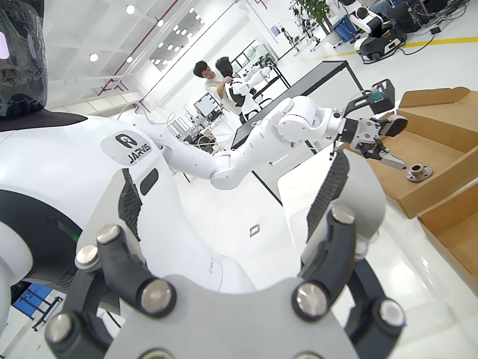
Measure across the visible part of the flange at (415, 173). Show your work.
True span ≈ 5.9 cm
Edges: (406, 177), (431, 168)
Span in the image = √((431 - 406)² + (177 - 168)²) = 27 px
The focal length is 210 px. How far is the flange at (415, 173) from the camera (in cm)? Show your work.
Depth = focal length · true span / span in the image = 210 · 5.9 / 27 = 45.9 cm
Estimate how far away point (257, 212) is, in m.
2.233
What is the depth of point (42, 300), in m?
2.867
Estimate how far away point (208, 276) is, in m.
0.412
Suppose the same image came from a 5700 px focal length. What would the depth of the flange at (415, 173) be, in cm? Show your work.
Depth = focal length · true span / span in the image = 5700 · 5.9 / 27 = 1245.6 cm
